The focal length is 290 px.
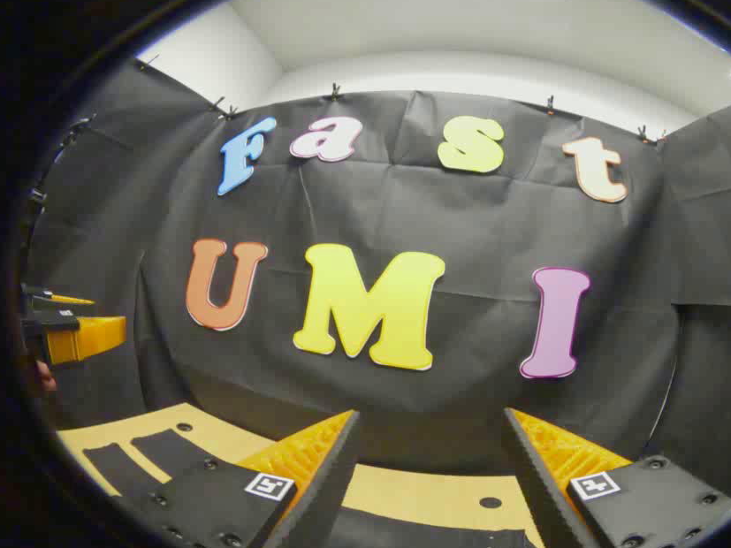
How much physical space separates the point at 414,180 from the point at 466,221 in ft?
0.606

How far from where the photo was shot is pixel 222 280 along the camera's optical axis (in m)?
0.766

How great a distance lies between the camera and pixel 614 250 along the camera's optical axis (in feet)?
1.691

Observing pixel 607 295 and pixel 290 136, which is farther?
pixel 290 136

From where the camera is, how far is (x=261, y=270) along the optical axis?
2.415 feet

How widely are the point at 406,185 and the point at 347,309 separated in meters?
0.379

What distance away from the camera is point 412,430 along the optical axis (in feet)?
1.851

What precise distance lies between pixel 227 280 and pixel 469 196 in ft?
2.329

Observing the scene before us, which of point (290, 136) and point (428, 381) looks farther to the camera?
point (290, 136)

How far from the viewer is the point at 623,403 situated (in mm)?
446

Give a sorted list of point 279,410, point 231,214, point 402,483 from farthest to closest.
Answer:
point 231,214
point 279,410
point 402,483

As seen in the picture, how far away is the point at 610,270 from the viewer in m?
0.513

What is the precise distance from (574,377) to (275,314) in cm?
77.7

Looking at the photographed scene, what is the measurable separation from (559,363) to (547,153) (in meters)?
0.686

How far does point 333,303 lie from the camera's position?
648mm

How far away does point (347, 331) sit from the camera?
2.054 feet

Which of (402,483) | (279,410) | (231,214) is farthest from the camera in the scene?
(231,214)

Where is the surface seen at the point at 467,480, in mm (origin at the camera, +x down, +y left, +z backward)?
(565, -210, -475)

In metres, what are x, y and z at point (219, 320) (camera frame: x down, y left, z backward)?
(0.136, 0.430, -0.732)

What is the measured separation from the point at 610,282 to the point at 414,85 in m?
1.017

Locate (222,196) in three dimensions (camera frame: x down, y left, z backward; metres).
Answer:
(-0.295, 0.494, -0.831)

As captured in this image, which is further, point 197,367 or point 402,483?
point 197,367

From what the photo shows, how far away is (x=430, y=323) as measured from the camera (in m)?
0.594
